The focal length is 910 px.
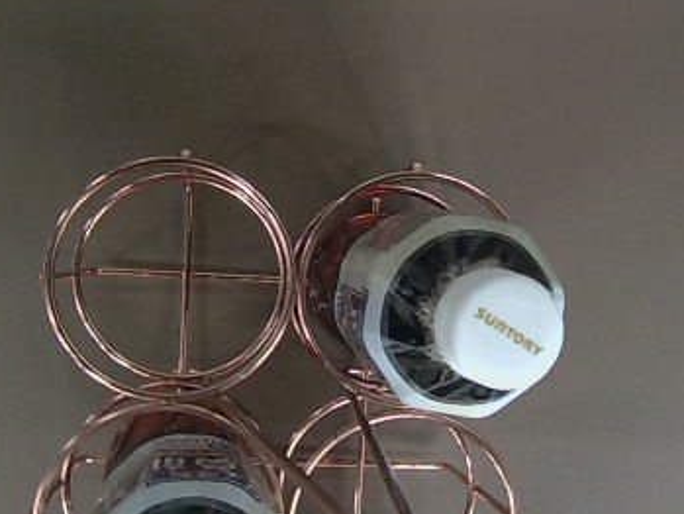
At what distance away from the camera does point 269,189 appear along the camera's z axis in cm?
43.6

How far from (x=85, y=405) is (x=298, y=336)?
10.7 centimetres

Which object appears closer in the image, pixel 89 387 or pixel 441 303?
pixel 441 303

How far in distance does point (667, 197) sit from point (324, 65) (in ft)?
0.588

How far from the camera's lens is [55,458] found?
1.431 ft

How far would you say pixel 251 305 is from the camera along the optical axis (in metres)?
0.438

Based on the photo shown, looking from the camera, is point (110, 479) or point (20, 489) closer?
point (110, 479)

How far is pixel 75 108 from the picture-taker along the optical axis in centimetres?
42.8

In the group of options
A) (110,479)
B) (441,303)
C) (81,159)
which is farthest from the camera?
(81,159)

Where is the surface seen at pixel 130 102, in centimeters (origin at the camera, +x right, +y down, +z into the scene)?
(-9.8, -7.1, 42.9)

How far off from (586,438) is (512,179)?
0.135 m

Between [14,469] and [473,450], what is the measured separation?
22.3 cm

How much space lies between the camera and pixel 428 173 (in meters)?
0.430

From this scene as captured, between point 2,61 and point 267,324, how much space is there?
0.171m

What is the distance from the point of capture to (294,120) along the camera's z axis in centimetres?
43.4

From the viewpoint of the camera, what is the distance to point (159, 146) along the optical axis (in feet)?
1.415

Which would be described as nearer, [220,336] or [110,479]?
[110,479]

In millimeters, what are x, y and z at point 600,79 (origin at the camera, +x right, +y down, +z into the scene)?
(125, -85, 443)

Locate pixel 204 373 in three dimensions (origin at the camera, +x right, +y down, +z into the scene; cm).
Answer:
(-6.5, 5.5, 43.2)

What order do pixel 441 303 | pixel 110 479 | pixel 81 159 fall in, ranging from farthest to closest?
pixel 81 159, pixel 110 479, pixel 441 303

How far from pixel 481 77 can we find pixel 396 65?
0.041 m

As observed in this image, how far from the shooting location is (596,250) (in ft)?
1.468

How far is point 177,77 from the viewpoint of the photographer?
1.410 feet
